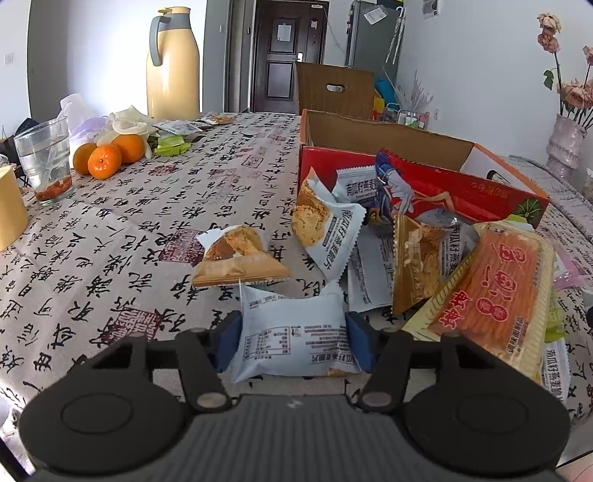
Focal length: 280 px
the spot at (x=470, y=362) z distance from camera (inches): 3.0
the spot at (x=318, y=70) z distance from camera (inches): 44.3
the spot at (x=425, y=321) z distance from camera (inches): 6.5
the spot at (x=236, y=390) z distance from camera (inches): 5.2
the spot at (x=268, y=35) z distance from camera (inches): 148.5
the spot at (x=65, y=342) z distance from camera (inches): 5.2
